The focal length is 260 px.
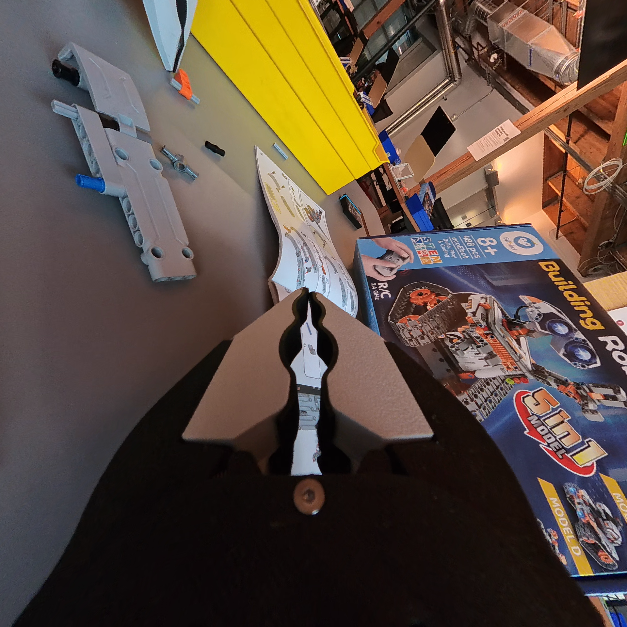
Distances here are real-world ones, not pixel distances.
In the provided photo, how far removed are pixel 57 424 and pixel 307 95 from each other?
378 mm

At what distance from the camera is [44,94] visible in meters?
0.121

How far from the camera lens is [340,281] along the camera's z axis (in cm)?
27.4

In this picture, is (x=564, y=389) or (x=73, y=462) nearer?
(x=73, y=462)

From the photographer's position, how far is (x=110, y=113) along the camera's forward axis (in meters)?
0.122

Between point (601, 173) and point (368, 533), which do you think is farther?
point (601, 173)

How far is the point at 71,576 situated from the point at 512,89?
24.293 ft

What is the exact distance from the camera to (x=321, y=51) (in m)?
0.277

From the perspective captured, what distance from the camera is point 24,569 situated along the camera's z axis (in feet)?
0.218

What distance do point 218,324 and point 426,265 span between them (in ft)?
0.807

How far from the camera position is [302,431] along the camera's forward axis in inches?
6.34

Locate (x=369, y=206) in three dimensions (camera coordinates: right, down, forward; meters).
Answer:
(0.153, -0.292, 0.716)

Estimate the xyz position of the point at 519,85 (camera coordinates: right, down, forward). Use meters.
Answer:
(3.821, -4.220, 4.874)

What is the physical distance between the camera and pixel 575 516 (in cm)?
16.8

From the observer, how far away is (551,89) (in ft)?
14.419

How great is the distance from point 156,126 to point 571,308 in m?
0.384

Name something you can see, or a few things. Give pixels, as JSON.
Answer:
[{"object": "open instruction booklet", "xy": [305, 237]}]

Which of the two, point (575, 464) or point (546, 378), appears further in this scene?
point (546, 378)
